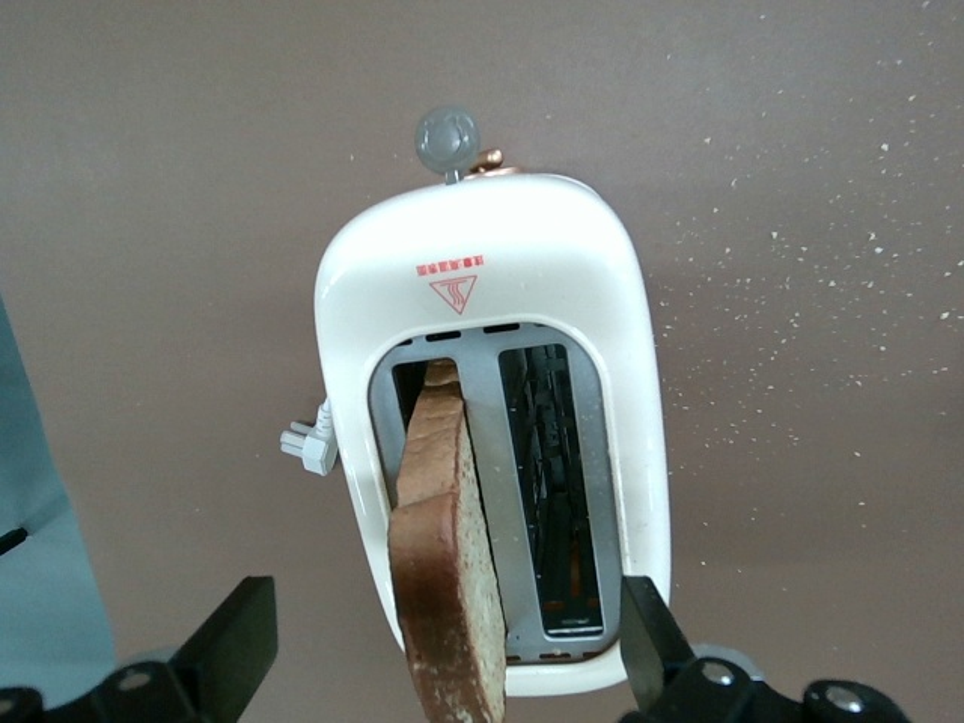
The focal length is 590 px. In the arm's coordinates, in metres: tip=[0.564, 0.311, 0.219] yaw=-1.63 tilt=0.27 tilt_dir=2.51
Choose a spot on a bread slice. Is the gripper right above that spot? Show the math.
Bread slice: at (443, 573)
Going straight down, the gripper lands at: (450, 588)
Offset right in the image ≈ -0.002 m
Offset up in the image ≈ 0.005 m
Image right, in the arm's axes = (cos(yaw), sin(yaw)) = (cos(-1.63), sin(-1.63)) = (-0.059, -0.998)
Image up, in the arm's axes = (-sin(yaw), cos(yaw)) = (0.998, -0.059)
Move = offset right * image right + offset up * image up = -0.002 * (-0.059, -0.998) + 0.005 * (0.998, -0.059) = (0.005, 0.002) m
New position = tip + move = (0.564, 0.311) + (0.005, 0.002) = (0.569, 0.313) m
Length of the move = sqrt(0.005^2 + 0.002^2) = 0.005 m
Lined up (within 0.02 m)? 0.005 < 0.02, so yes
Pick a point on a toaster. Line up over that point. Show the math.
Toaster: at (503, 274)
Going straight down, the gripper lands at: (450, 588)
Offset right in the image ≈ 0.007 m
Offset up in the image ≈ 0.078 m
Image right, in the arm's axes = (cos(yaw), sin(yaw)) = (cos(-1.63), sin(-1.63)) = (-0.059, -0.998)
Image up, in the arm's axes = (-sin(yaw), cos(yaw)) = (0.998, -0.059)
Move = offset right * image right + offset up * image up = 0.007 * (-0.059, -0.998) + 0.078 * (0.998, -0.059) = (0.077, -0.012) m
New position = tip + move = (0.564, 0.311) + (0.077, -0.012) = (0.641, 0.299) m
Length of the move = sqrt(0.077^2 + (-0.012)^2) = 0.078 m
Lined up already (within 0.02 m)? 0.078 >= 0.02, so no
